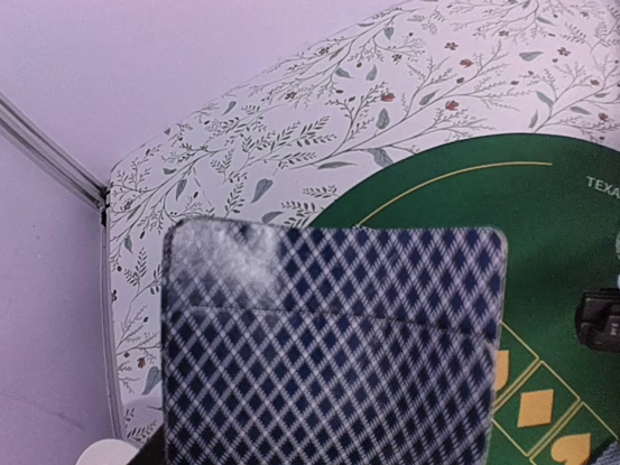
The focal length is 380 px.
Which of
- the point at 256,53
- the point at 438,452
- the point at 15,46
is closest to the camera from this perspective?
the point at 438,452

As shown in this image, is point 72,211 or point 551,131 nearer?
point 551,131

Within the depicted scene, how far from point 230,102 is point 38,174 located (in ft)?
0.976

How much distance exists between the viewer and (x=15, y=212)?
1.226 ft

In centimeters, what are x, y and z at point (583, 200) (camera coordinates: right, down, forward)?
(23.4, -2.5, 26.8)

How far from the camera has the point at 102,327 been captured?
0.441 m

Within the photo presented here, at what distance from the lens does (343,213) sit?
0.348m

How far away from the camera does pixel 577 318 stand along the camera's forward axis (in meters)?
0.165

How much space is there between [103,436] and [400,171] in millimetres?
426

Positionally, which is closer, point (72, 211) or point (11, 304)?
point (11, 304)

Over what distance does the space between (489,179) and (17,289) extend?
494mm

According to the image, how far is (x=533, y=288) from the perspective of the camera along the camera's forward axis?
0.837 feet

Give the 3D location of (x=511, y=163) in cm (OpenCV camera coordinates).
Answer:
(18.3, -6.1, 31.0)

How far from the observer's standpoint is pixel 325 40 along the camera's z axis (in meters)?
0.499

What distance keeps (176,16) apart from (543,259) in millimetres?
477

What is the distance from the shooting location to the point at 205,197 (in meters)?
0.425

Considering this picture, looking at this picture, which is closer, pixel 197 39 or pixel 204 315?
pixel 204 315

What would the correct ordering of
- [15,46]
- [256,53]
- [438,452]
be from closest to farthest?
1. [438,452]
2. [15,46]
3. [256,53]

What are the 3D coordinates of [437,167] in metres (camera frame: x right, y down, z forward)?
(0.118, -0.059, 0.335)

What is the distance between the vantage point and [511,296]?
0.260 metres

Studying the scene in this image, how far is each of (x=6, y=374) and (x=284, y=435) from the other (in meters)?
0.372

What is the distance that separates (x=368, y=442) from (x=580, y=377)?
0.813 feet

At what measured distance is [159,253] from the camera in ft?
1.340
